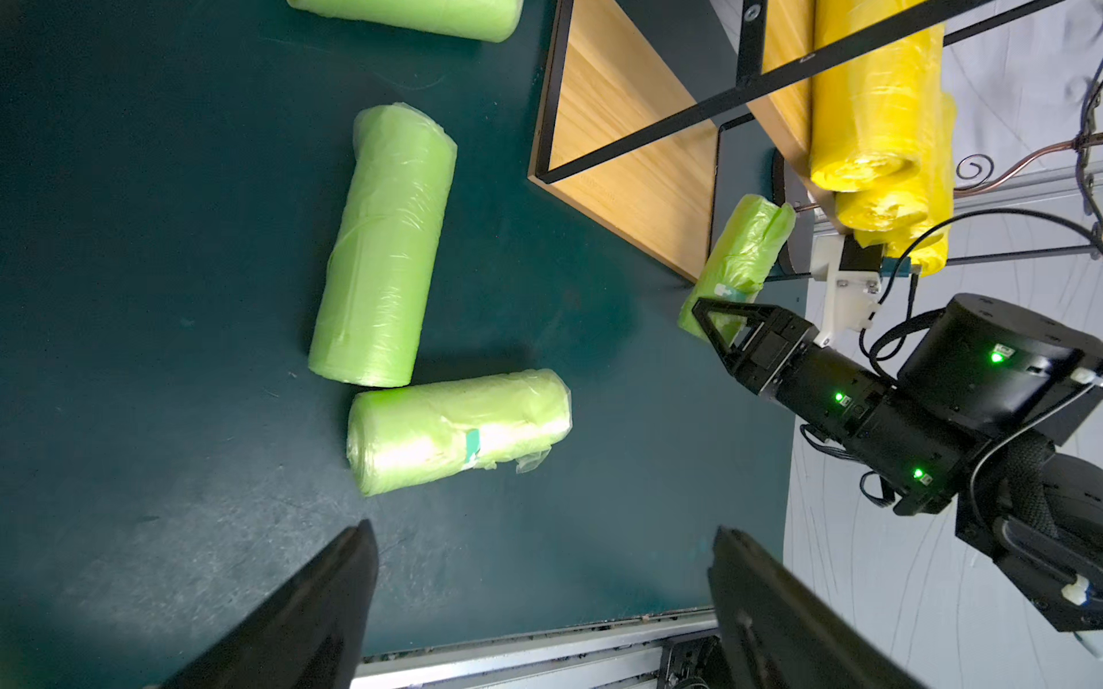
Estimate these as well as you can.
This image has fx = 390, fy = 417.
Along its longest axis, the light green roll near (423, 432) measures 138 millimetres.
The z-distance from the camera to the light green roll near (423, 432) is 208 millimetres.
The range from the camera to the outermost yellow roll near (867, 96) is 196 millimetres.
